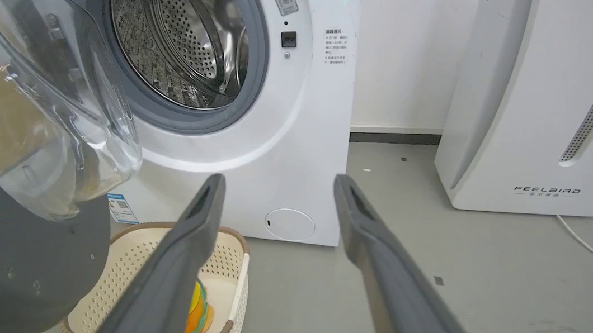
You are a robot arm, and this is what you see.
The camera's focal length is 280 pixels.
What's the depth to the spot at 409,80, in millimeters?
908 millimeters or so.
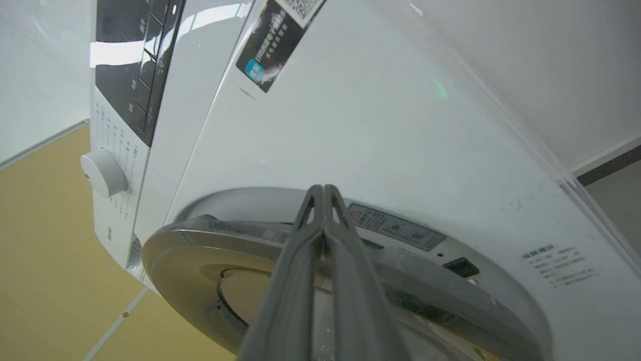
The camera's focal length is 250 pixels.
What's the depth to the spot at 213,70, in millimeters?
172 millimeters or so.
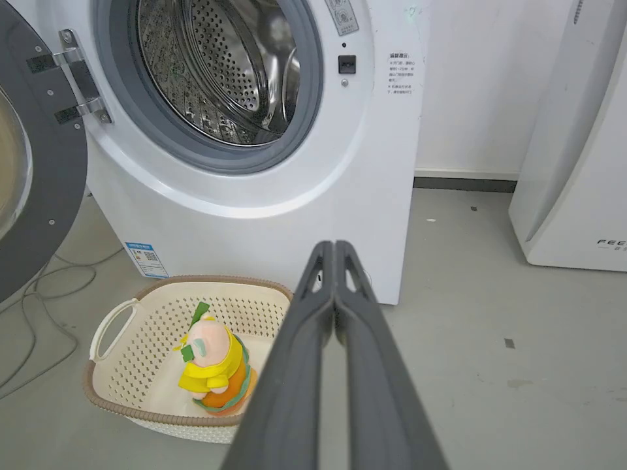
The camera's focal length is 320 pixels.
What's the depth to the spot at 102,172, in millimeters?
605 millimeters or so.
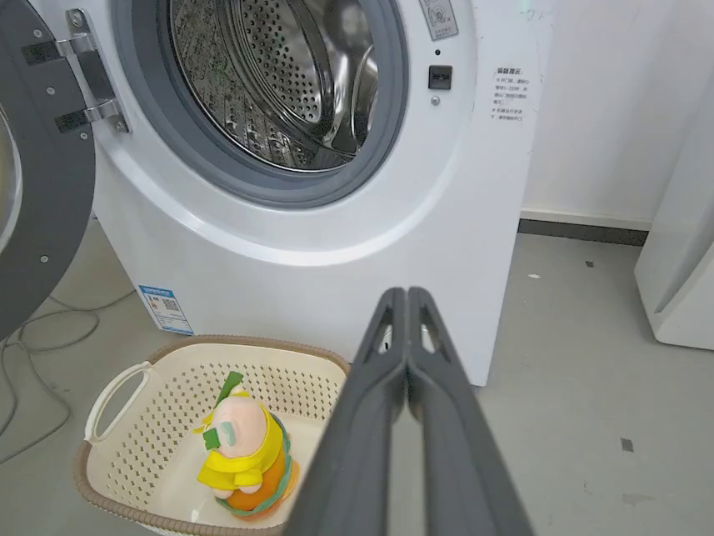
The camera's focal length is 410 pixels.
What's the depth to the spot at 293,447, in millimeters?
612 millimeters or so.
